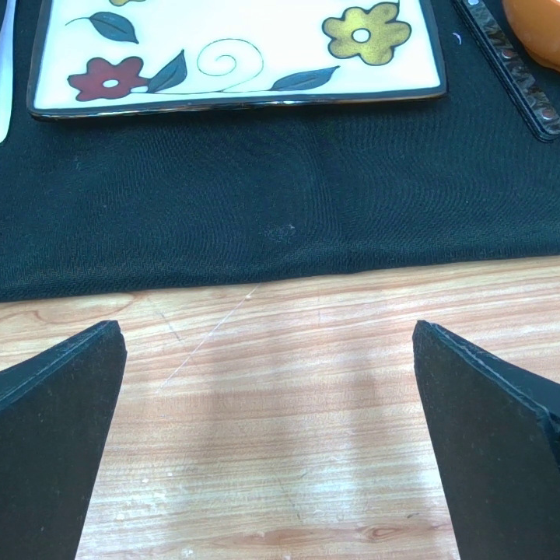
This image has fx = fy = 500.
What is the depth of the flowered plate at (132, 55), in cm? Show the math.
Actual span ≈ 21.2 cm
Opposite edges: (33, 59), (442, 59)
Span in pixels = 442 − 33 = 409 px
Depth = focal length × actual span / span in pixels = 500 × 21.2 / 409 = 25.9 cm
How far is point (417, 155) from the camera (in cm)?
24.7
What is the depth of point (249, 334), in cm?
22.0
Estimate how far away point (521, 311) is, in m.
0.223
